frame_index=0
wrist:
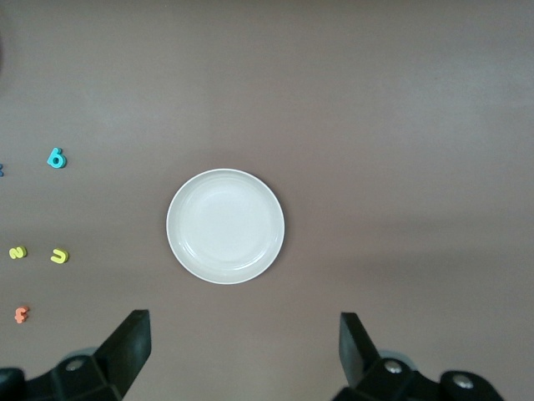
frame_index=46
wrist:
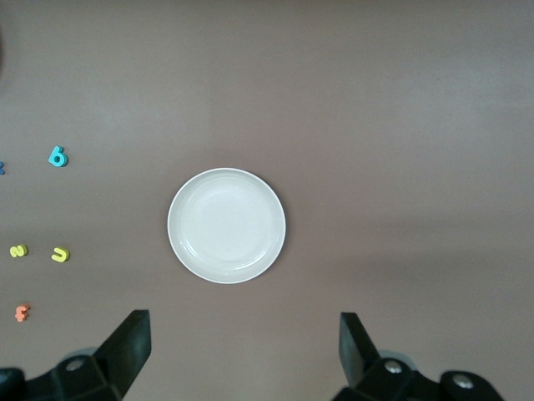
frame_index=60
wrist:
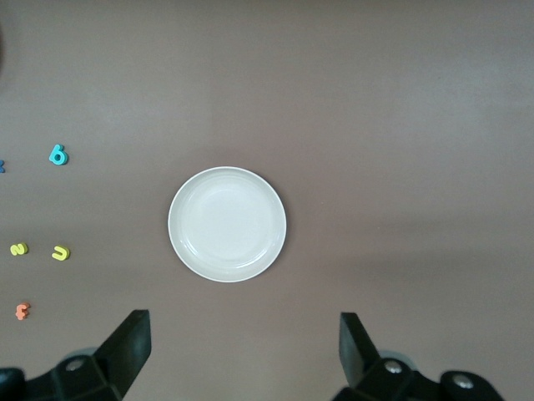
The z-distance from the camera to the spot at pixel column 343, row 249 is 566 mm.
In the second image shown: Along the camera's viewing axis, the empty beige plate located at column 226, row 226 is 561 mm out.
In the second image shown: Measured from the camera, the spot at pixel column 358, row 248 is 565 mm away.
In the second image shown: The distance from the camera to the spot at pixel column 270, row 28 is 516 mm.
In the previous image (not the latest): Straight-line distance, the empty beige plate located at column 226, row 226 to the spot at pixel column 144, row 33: 345 mm.
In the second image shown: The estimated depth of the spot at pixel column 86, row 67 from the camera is 531 mm.
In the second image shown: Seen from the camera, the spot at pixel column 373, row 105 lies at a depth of 529 mm.
